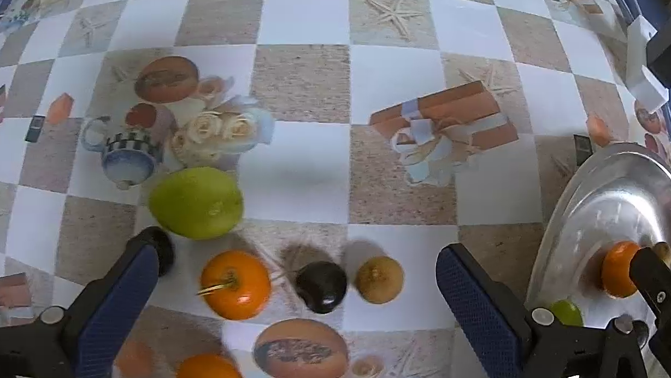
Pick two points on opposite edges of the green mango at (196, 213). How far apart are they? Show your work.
Real span ≈ 3.8 cm
Edges: (190, 168), (201, 240)
Span in the image = √((201 − 190)² + (240 − 168)²) = 73 px
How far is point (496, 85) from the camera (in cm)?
20.5
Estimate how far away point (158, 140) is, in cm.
21.0
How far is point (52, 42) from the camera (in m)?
0.259
